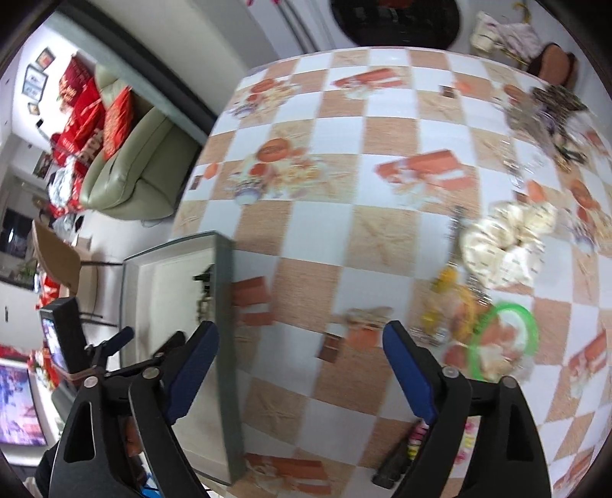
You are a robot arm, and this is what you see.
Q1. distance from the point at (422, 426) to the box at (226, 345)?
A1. The segment joining the point at (422, 426) and the box at (226, 345) has a length of 8.0 in.

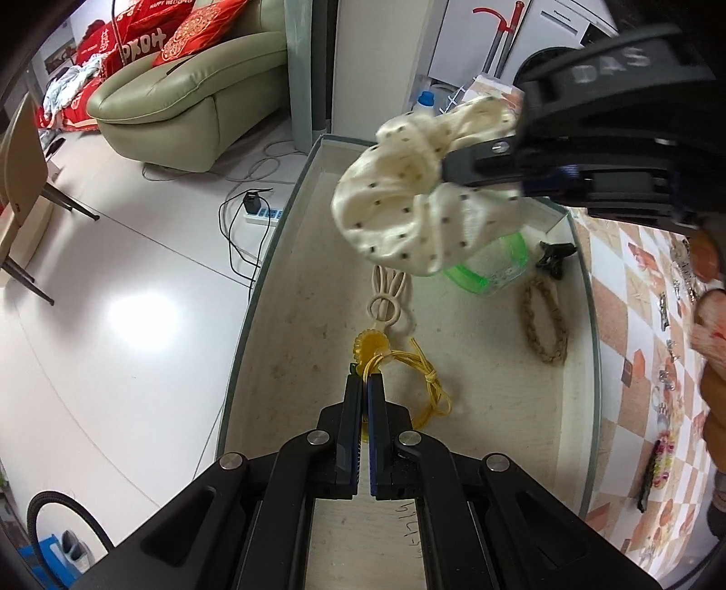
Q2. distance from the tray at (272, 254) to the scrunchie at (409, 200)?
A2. The segment joining the tray at (272, 254) and the scrunchie at (409, 200) has a length of 2.8 in.

